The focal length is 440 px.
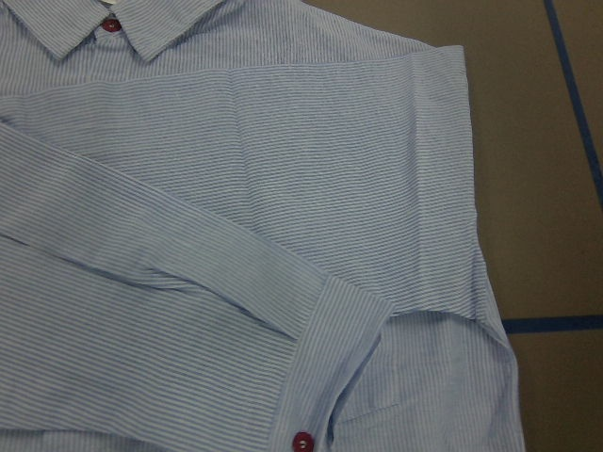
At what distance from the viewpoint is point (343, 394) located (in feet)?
0.84

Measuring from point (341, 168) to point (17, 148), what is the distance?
21.1 cm

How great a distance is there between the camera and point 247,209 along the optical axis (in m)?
0.29

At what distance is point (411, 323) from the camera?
0.28m

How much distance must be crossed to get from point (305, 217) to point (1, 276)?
0.598 ft

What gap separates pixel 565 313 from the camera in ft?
1.00

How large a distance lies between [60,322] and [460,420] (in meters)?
0.24

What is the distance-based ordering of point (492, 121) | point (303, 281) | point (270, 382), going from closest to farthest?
point (270, 382) < point (303, 281) < point (492, 121)

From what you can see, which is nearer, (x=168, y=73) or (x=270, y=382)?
(x=270, y=382)

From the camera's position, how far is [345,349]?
25.7 cm

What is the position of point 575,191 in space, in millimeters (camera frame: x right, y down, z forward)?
(212, -29, 340)

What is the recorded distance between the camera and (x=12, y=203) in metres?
0.26

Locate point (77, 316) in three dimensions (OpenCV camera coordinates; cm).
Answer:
(-12.6, 5.0, 24.5)

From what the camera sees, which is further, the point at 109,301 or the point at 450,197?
the point at 450,197

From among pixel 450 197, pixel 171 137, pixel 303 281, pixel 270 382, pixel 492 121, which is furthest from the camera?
pixel 492 121

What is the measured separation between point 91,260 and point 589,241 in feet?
1.13

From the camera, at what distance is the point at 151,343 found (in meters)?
0.25

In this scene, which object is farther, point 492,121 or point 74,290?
point 492,121

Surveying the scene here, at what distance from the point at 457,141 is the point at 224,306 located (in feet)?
0.70

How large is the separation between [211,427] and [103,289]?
0.324 ft

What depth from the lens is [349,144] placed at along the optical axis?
0.32m

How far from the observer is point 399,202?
1.005 ft

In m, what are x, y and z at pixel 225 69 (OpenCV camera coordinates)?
(-0.056, -0.117, 0.322)
